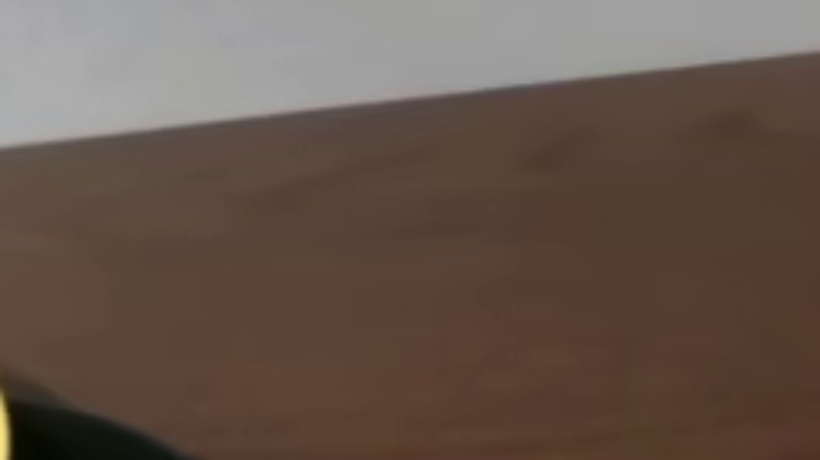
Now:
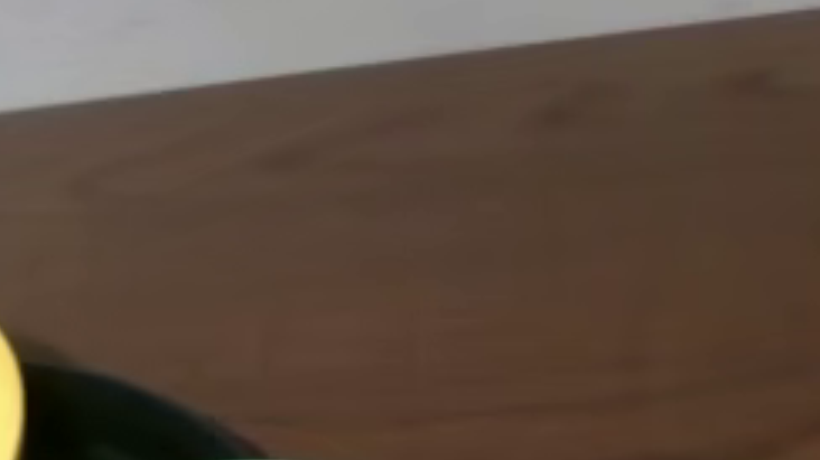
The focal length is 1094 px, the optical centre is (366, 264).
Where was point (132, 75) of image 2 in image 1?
[121, 113]
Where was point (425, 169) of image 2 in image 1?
[411, 209]
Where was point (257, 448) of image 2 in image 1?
out of view
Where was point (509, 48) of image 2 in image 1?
[495, 90]
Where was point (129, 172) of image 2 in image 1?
[117, 210]
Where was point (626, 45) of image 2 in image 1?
[611, 88]
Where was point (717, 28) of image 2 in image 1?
[700, 72]
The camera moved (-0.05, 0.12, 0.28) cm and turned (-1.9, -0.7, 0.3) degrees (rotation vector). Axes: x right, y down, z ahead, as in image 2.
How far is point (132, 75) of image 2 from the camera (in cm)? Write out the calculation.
In image 1: (121, 113)
Lens distortion: small
With the camera's turn undone = (121, 113) rotated by (1.9, 0.7, -0.3) degrees = (133, 78)
Shift in y = 78 - 75 = 3 px, too small to triangulate
Depth: about 62.1 cm
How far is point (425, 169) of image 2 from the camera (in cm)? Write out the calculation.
In image 1: (411, 209)
Lens distortion: small
With the camera's turn undone = (411, 209) rotated by (1.9, 0.7, -0.3) degrees = (424, 172)
Shift in y = 172 - 169 = 3 px, too small to triangulate
Depth: about 50.3 cm
